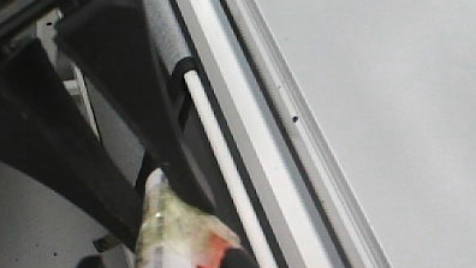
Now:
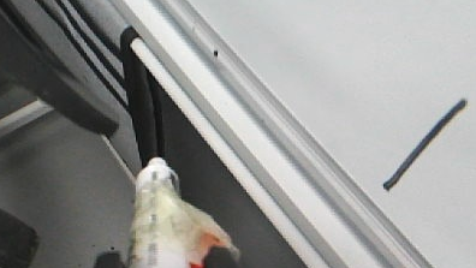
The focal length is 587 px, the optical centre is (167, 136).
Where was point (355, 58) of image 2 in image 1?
[464, 179]
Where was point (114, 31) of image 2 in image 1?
[172, 56]
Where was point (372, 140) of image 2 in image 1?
[443, 262]
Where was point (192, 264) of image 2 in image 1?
moved
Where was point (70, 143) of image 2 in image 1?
hidden
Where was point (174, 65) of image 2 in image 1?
[234, 112]
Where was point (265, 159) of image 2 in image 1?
[299, 235]
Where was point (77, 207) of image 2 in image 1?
[34, 202]
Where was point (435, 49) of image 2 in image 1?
out of view
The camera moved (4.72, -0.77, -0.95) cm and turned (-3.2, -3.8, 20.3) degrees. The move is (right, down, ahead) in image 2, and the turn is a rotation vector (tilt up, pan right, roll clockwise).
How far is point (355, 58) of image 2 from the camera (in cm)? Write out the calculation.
Match in image 1: (464, 179)
Lens distortion: small
With the camera's turn undone = (464, 179) rotated by (3.2, 3.8, -20.3) degrees = (505, 31)
Parallax in x = 505 − 355 = 150 px
Pixels from centre = 505 − 167 = 338 px
Depth = (focal length × move right − pixels from centre × move ahead) ÷ parallax = (587 × 4.72 − 338 × (-0.95)) ÷ 150 = (2770.64 − (-321.1)) ÷ 150 = 3091.74 ÷ 150 = 20.6 cm
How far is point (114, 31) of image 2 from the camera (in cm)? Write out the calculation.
Match in image 1: (172, 56)
Lens distortion: small
With the camera's turn undone = (172, 56) rotated by (3.2, 3.8, -20.3) degrees = (176, 19)
Parallax in x = 176 − 114 = 62 px
Pixels from centre = 176 − 167 = 9 px
Depth = (focal length × move right − pixels from centre × move ahead) ÷ parallax = (587 × 4.72 − 9 × (-0.95)) ÷ 62 = (2770.64 − (-8.55)) ÷ 62 = 2779.19 ÷ 62 = 44.8 cm
